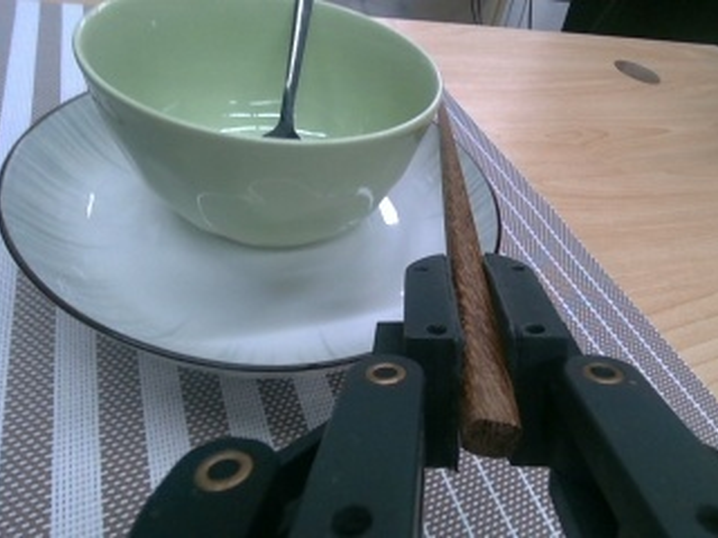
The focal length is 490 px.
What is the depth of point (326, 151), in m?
0.136
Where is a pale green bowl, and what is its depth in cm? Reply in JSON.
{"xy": [182, 59], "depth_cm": 19.3}
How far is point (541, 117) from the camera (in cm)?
35.4
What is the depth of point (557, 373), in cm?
7.6
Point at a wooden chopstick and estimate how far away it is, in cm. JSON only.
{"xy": [490, 406], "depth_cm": 7.4}
